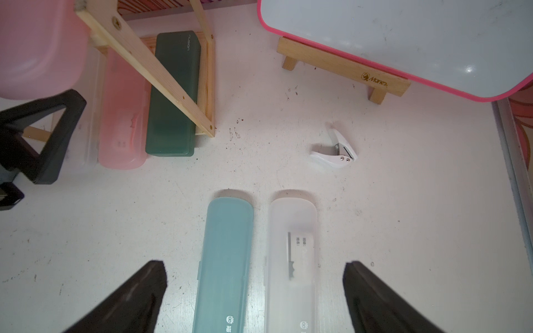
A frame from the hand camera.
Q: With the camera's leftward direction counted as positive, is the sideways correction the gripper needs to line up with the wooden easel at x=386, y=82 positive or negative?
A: Negative
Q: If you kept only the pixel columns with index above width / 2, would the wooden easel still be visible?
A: Yes
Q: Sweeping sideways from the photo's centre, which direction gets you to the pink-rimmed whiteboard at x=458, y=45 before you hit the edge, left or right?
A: Right
